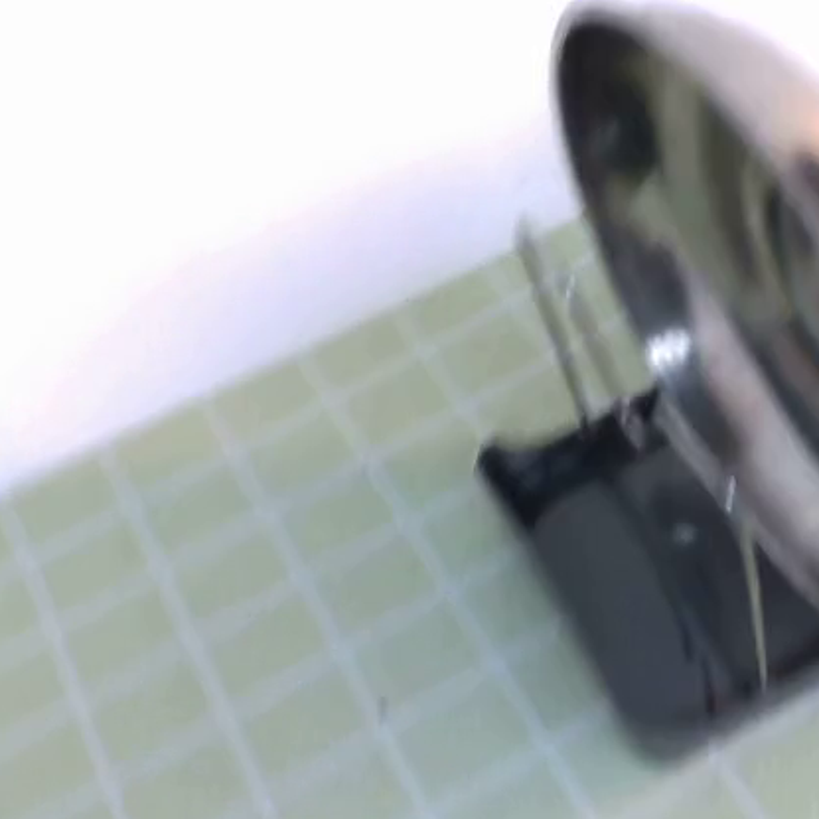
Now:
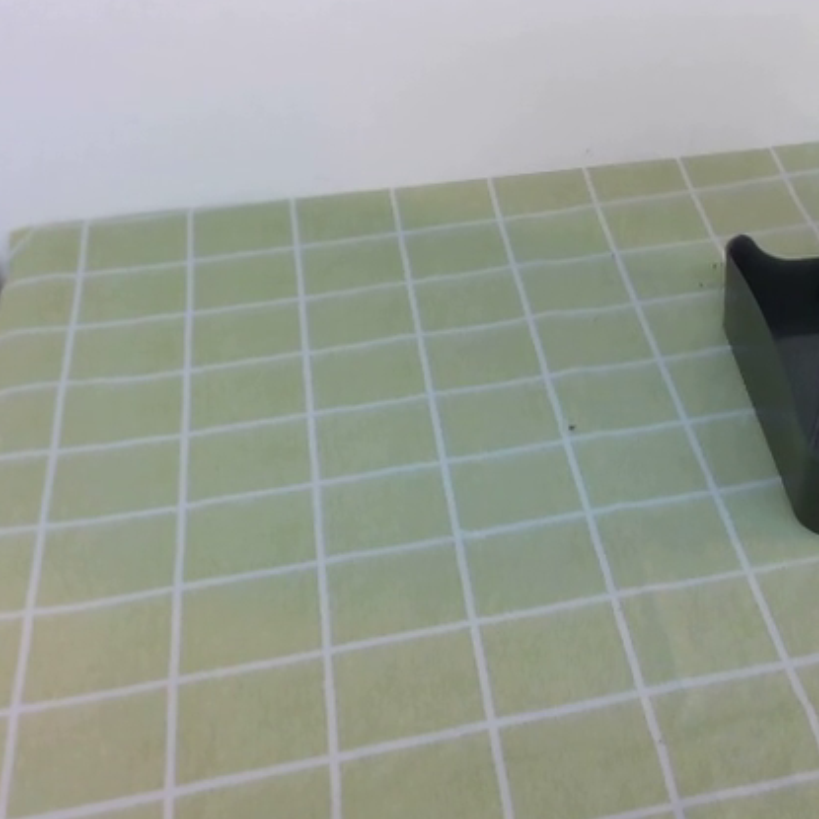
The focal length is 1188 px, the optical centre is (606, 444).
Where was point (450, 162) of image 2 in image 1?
[158, 397]
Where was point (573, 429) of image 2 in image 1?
[384, 707]
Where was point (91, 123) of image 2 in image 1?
out of view
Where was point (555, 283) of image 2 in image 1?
[314, 518]
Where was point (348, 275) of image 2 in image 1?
[90, 579]
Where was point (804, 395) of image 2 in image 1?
[602, 582]
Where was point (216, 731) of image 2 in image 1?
out of view
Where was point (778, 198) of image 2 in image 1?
[514, 328]
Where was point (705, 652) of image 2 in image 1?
out of view
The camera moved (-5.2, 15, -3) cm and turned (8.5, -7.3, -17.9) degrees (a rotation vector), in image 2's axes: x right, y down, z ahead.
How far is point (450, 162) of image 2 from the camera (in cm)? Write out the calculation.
Same point in image 1: (158, 397)
Lens distortion: small
With the camera's turn undone = (158, 397) rotated by (-8.5, 7.3, 17.9) degrees = (330, 462)
Disparity in y = 462 − 162 = 300 px
Pixels from centre = 462 − 444 = 18 px
Depth = (focal length × move down − pixels from centre × move ahead) / disparity = (1188 × 15 − 18 × (-3)) / 300 = (17820 − (-54)) / 300 = 17874 / 300 = 59.6 cm
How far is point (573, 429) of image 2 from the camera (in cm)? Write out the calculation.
Same point in image 1: (384, 707)
Lens distortion: small
With the camera's turn undone = (384, 707) rotated by (-8.5, 7.3, 17.9) degrees = (431, 829)
Disparity in y = 829 − 429 = 400 px
Pixels from centre = 829 − 444 = 385 px
Depth = (focal length × move down − pixels from centre × move ahead) / disparity = (1188 × 15 − 385 × (-3)) / 400 = (17820 − (-1155)) / 400 = 18975 / 400 = 47.4 cm
